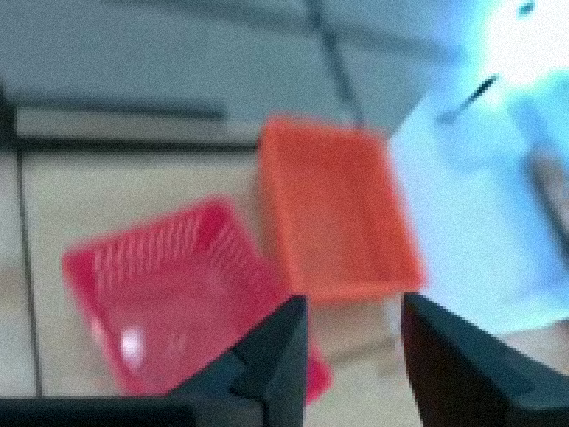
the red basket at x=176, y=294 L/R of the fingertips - left
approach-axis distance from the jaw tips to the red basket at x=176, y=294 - 19.1 cm
